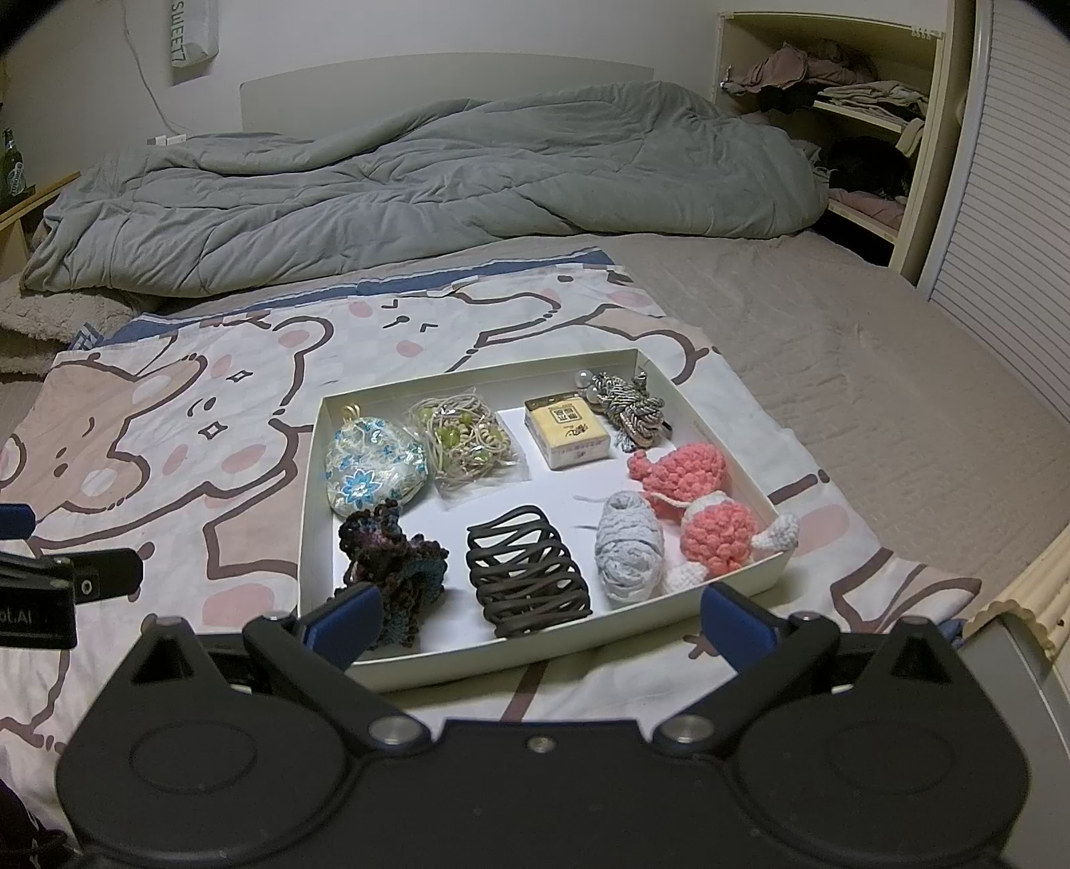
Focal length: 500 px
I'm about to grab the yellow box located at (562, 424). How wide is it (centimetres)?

It measures about 5.8 centimeters.

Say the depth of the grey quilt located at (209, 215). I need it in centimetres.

It's about 69.8 centimeters away.

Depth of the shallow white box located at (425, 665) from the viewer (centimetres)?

I'd estimate 25.2 centimeters.

